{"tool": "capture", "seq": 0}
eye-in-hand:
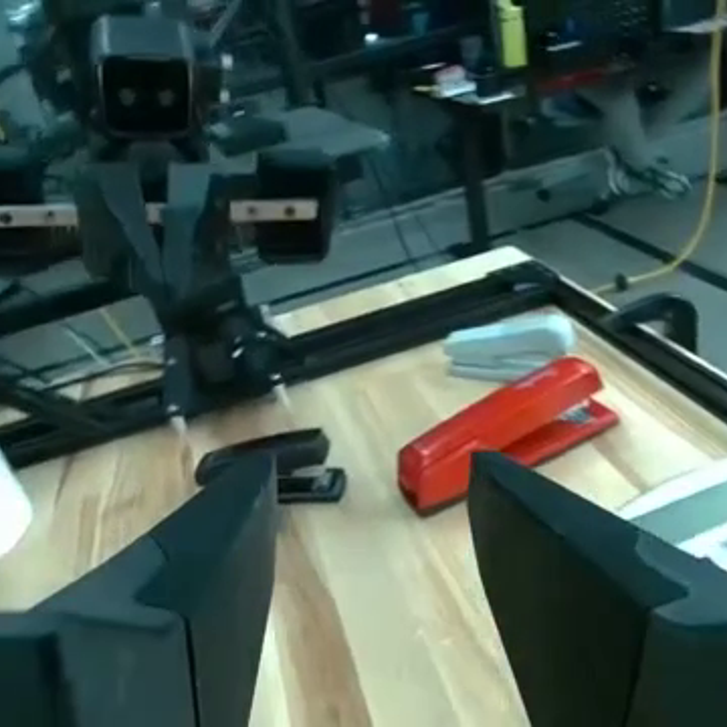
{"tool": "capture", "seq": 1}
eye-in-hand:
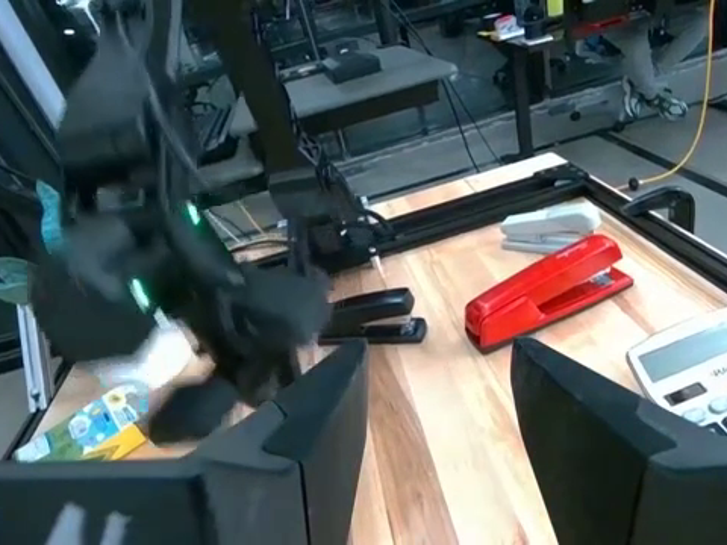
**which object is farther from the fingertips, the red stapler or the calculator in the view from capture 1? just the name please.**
The red stapler.

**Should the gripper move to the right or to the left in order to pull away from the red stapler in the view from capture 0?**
Left.

